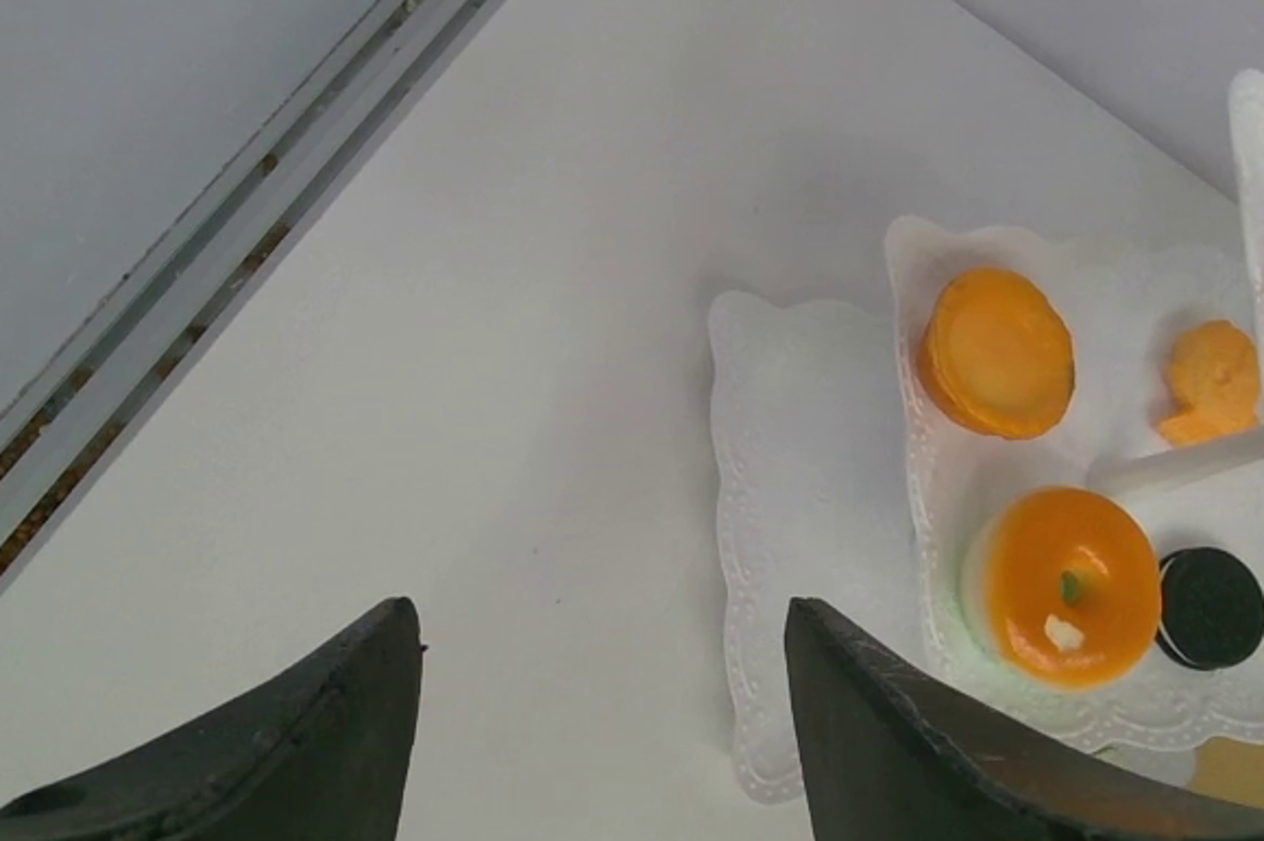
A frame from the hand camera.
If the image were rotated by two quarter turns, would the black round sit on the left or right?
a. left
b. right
a

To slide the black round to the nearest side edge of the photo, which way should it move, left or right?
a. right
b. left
a

